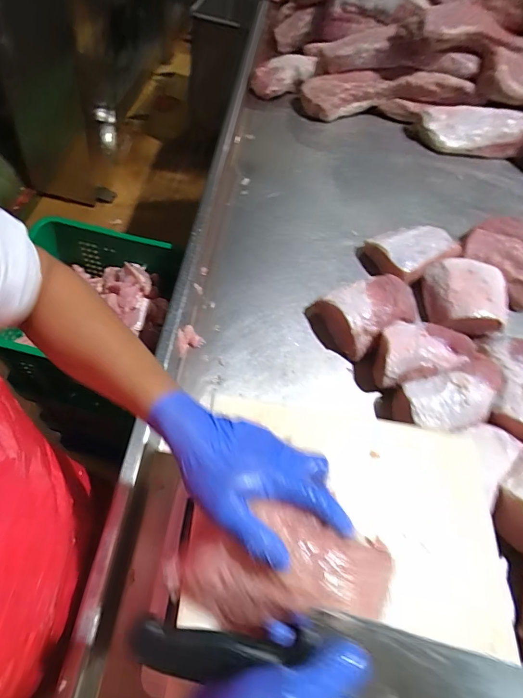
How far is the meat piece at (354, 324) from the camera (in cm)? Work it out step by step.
Endpoints: (320, 342), (404, 282)
Real span: about 18.7 cm
Apparent span = sqrt((404 - 320)^2 + (342 - 282)^2) = 103 px
Focal length: about 390 px
Distance from the camera = focal length * real span / apparent span = 390 * 18.7 / 103 = 70.8 cm
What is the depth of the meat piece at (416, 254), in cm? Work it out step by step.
Endpoints: (366, 270), (452, 237)
Real span: about 19.0 cm
Apparent span = sqrt((452 - 366)^2 + (270 - 237)^2) = 92 px
Distance from the camera = focal length * real span / apparent span = 390 * 19.0 / 92 = 80.5 cm
